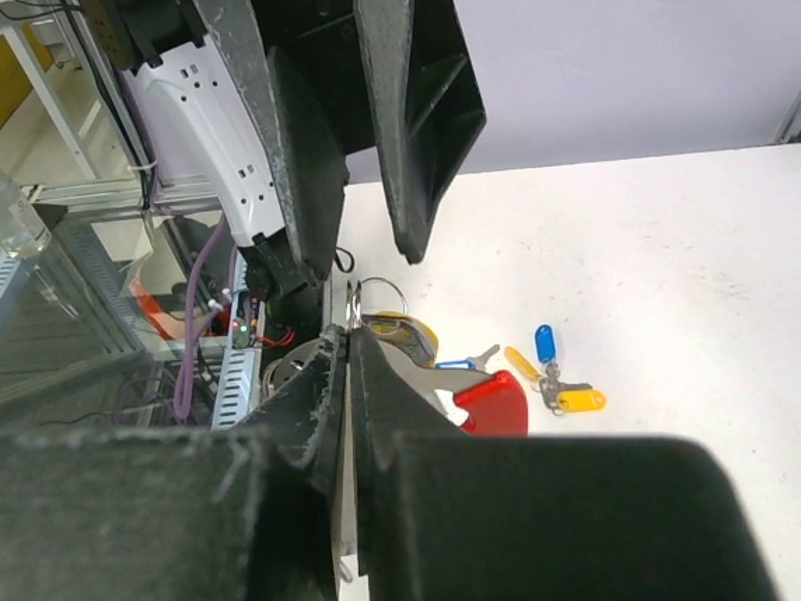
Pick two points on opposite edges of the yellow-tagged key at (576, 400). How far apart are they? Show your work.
Actual size: about 4.8 cm
Endpoints: (558, 402), (605, 399)
Size in pixels = sqrt((605 - 558)^2 + (402 - 399)^2) = 47 px
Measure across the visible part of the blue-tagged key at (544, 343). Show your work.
Actual size: about 4.4 cm
Endpoints: (542, 325), (548, 364)
Size in pixels = sqrt((548 - 542)^2 + (364 - 325)^2) = 39 px
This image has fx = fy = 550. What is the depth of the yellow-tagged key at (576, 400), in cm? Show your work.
Distance = focal length * actual size / size in pixels = 550 * 4.8 / 47 = 56.2 cm
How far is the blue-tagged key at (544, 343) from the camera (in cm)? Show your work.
Distance = focal length * actual size / size in pixels = 550 * 4.4 / 39 = 62.1 cm
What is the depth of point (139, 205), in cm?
85.8
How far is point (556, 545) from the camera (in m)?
0.030
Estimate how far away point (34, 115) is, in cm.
267.7
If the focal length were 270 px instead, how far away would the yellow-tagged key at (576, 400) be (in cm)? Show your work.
Distance = focal length * actual size / size in pixels = 270 * 4.8 / 47 = 27.6 cm
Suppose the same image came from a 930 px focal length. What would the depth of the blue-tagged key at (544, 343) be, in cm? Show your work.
Distance = focal length * actual size / size in pixels = 930 * 4.4 / 39 = 104.9 cm
